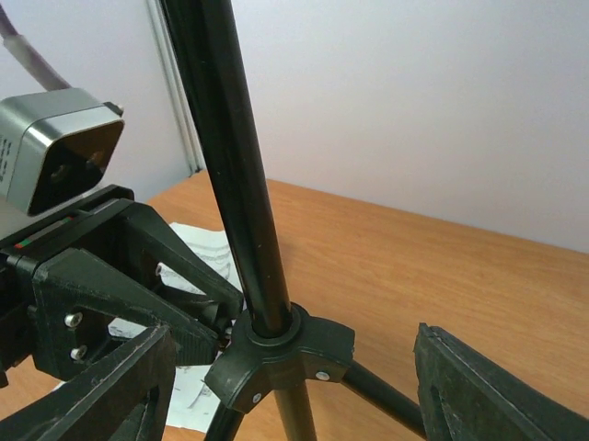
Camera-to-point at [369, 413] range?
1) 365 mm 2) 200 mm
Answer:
1
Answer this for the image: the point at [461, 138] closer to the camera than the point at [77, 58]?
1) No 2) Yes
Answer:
2
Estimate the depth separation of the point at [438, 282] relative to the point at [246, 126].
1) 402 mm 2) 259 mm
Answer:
1
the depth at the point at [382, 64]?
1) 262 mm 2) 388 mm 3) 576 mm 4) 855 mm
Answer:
3
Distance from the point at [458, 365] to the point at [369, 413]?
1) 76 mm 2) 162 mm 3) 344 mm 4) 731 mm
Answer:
3
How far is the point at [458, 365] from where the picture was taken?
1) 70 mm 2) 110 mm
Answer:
1
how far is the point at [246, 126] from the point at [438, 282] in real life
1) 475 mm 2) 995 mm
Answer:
1
